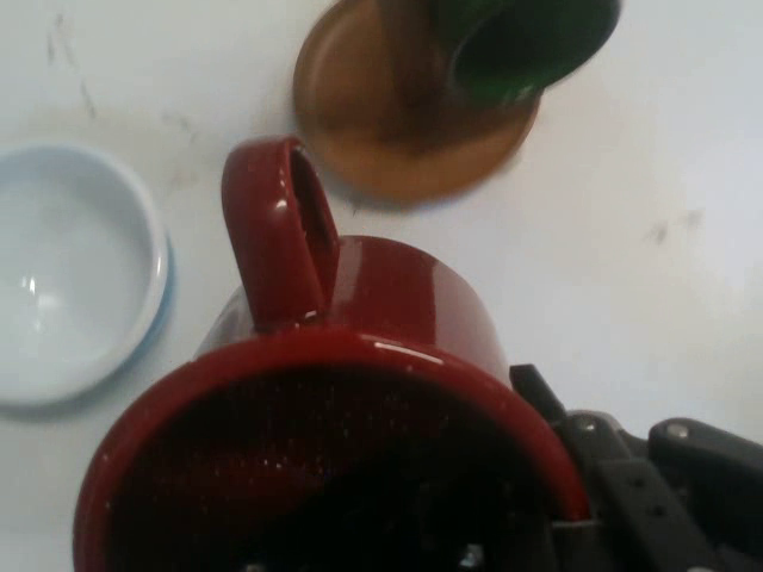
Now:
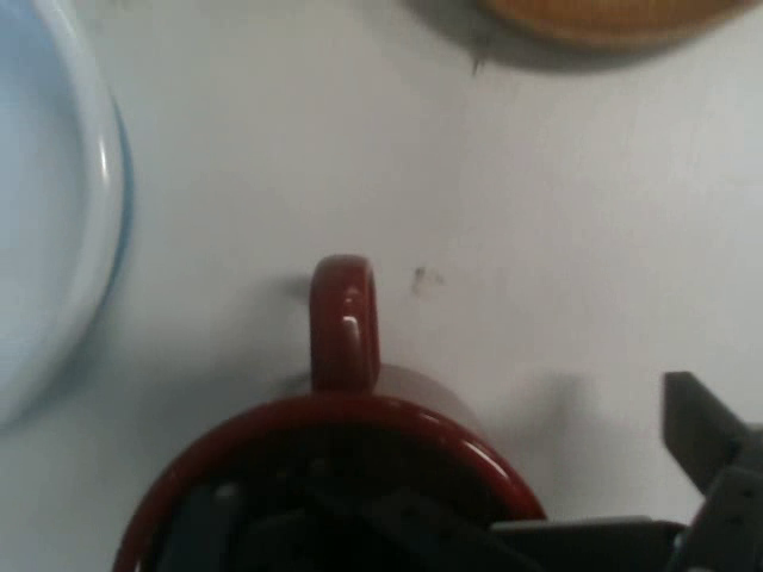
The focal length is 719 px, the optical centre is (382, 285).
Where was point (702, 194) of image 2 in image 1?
[476, 270]
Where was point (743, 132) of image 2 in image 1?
[496, 237]
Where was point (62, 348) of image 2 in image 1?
[134, 343]
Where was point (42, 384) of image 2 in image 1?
[123, 361]
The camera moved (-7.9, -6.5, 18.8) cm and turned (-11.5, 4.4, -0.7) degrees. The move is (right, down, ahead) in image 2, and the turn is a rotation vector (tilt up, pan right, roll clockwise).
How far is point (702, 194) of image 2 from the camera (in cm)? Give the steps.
Same point in image 1: (476, 270)
Lens distortion: small
With the camera's turn undone = (476, 270) rotated by (11.5, -4.4, 0.7) degrees = (423, 124)
Disparity in x = 423 - 702 = -279 px
Pixels from centre = 423 - 382 = 41 px
Depth = (focal length * move right - pixels from centre * move ahead) / disparity = (719 * (-7.9) - 41 * 18.8) / (-279) = (-5680.1 - 770.8) / (-279) = -6450.9 / (-279) = 23.1 cm
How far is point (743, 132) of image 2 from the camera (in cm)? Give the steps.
Same point in image 1: (496, 237)
Lens distortion: small
With the camera's turn undone = (496, 237) rotated by (11.5, -4.4, 0.7) degrees = (444, 90)
Disparity in x = 444 - 743 = -299 px
Pixels from centre = 444 - 382 = 62 px
Depth = (focal length * move right - pixels from centre * move ahead) / disparity = (719 * (-7.9) - 62 * 18.8) / (-299) = (-5680.1 - 1165.6) / (-299) = -6845.7 / (-299) = 22.9 cm
